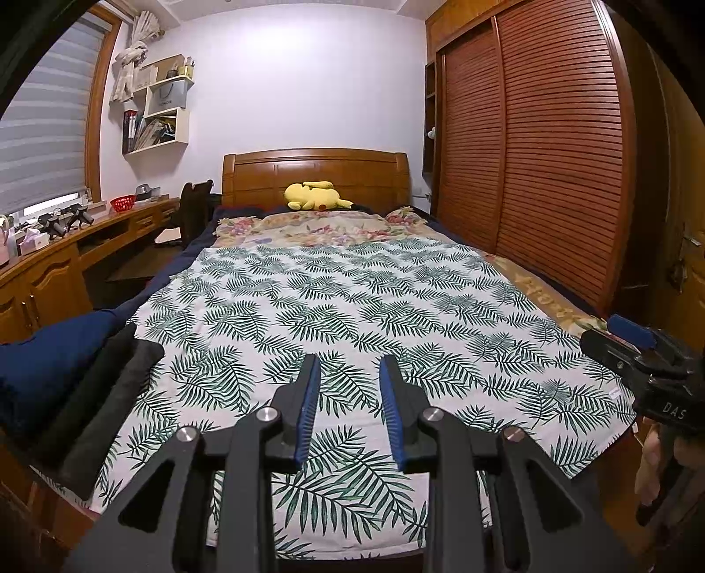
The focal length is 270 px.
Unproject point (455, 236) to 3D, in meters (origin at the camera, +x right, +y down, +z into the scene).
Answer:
(0.610, -0.324, 1.462)

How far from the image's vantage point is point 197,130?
163.8 centimetres

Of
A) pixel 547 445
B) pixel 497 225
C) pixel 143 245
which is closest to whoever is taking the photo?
pixel 547 445

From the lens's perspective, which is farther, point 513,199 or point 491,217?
point 491,217

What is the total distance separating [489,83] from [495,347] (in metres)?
1.370

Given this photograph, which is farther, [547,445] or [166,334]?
[166,334]

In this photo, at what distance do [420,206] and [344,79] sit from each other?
1.289 metres

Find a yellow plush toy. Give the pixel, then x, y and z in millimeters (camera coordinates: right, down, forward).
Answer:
(315, 196), at (-238, -660, 1764)

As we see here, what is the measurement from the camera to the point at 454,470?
0.181 feet

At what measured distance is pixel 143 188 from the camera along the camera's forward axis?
1638 millimetres

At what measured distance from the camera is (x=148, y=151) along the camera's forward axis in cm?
151.7

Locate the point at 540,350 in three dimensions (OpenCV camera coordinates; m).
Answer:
(0.452, 0.135, 0.518)

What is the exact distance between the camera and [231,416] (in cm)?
36.0

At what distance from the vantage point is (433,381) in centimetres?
46.0

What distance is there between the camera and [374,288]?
82.5 centimetres

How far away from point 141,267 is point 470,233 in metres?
1.894

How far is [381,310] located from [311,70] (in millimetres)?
2075

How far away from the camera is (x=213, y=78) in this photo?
1.462m

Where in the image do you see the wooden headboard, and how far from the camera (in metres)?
(315, 169), 1.892 metres
